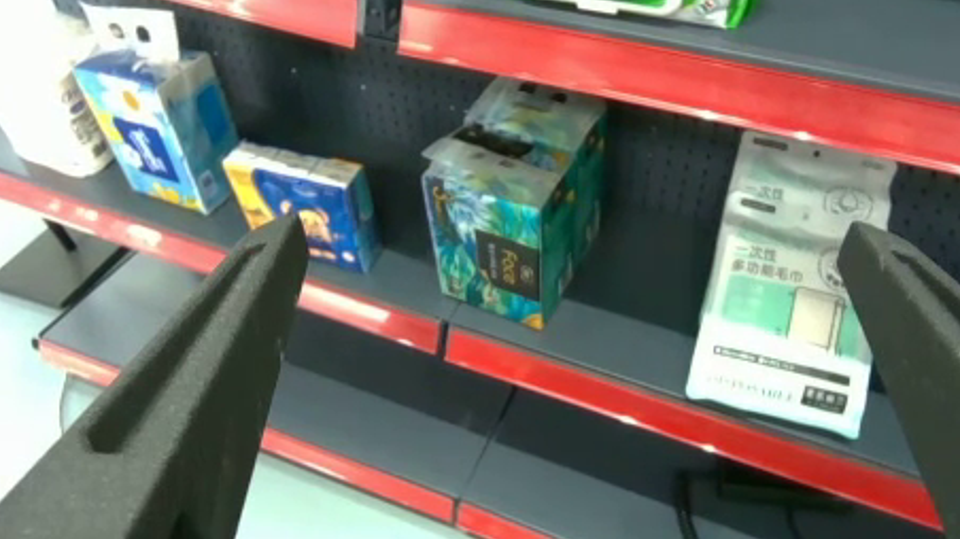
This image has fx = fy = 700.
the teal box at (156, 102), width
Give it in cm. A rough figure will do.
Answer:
15 centimeters wide.
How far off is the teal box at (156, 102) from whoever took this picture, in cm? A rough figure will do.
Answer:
Looks like 76 centimeters.
